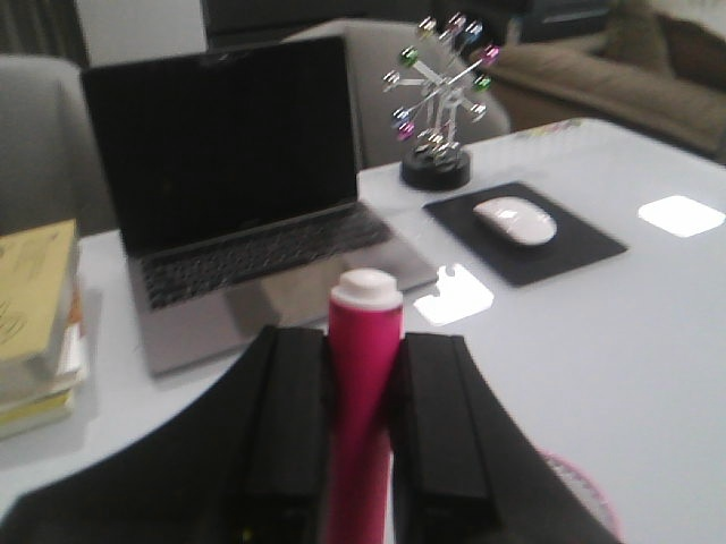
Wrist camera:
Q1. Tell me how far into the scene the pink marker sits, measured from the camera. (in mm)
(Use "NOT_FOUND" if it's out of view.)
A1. Along the camera's viewing axis, the pink marker is 110 millimeters out.

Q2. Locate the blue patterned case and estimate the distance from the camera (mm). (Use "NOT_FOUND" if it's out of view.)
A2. NOT_FOUND

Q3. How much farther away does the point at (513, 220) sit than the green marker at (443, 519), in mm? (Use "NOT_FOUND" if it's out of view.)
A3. NOT_FOUND

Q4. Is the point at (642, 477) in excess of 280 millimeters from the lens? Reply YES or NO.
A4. YES.

